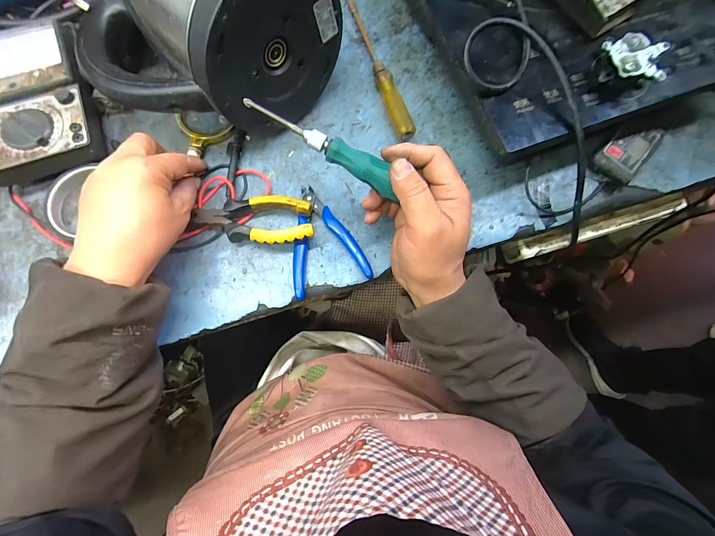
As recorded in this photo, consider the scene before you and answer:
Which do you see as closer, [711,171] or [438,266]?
[438,266]

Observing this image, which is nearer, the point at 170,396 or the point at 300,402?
the point at 300,402

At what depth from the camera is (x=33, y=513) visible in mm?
243

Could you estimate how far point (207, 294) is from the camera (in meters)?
0.349

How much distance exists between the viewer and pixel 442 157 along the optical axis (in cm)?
29.0

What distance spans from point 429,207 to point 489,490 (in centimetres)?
20.6

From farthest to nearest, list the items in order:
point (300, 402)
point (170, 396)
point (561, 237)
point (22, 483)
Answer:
1. point (170, 396)
2. point (561, 237)
3. point (300, 402)
4. point (22, 483)

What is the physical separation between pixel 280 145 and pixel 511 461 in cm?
37.6

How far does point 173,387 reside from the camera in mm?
1011

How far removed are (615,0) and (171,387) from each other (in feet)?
4.033

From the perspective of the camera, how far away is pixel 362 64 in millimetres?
416

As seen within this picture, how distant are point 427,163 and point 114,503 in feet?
1.301

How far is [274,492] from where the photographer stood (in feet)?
0.763

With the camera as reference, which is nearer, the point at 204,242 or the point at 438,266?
the point at 438,266

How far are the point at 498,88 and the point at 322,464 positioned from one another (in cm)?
36.8

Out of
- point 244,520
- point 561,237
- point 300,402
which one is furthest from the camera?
point 561,237

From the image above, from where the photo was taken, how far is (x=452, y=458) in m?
0.253

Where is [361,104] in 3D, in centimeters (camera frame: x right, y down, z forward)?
(0.5, -19.4, 40.4)

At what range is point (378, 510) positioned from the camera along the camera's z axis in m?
0.160

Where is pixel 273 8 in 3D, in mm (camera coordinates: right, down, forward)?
(-70, -216, 282)

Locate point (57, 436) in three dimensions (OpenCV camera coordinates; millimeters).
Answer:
(-224, 125, 251)

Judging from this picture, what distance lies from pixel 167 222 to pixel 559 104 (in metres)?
0.388

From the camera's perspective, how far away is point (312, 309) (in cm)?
106.9
